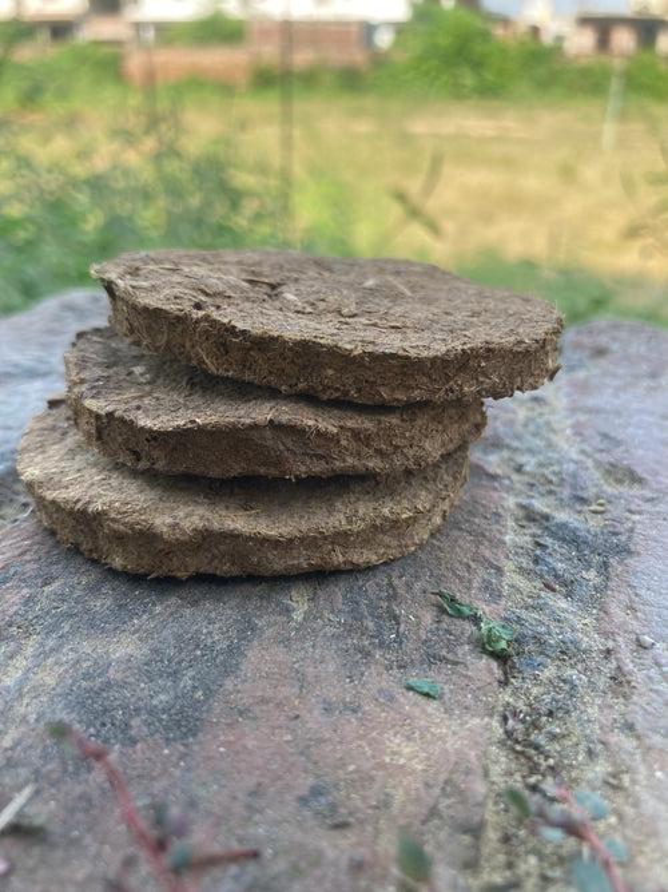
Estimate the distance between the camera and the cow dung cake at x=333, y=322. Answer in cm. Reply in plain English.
The z-distance from the camera to the cow dung cake at x=333, y=322 is 38.5 centimetres.

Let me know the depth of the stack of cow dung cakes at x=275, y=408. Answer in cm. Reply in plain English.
The stack of cow dung cakes at x=275, y=408 lies at roughly 36.8 centimetres from the camera.

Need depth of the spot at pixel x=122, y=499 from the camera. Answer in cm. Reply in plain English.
The z-distance from the camera to the spot at pixel x=122, y=499 is 37.8 centimetres.

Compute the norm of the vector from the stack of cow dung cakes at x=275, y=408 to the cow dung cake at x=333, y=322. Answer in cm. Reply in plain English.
Measured point to point, the stack of cow dung cakes at x=275, y=408 and the cow dung cake at x=333, y=322 are 3.3 centimetres apart.

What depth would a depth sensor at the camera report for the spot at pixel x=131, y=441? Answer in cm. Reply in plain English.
Looking through the camera, the spot at pixel x=131, y=441 is about 37.6 centimetres away.

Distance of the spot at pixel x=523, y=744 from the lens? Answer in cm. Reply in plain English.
The distance from the camera to the spot at pixel x=523, y=744 comes out to 34.7 centimetres.

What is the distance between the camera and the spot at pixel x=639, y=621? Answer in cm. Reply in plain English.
Relative to the camera, the spot at pixel x=639, y=621 sits at a depth of 38.1 centimetres.

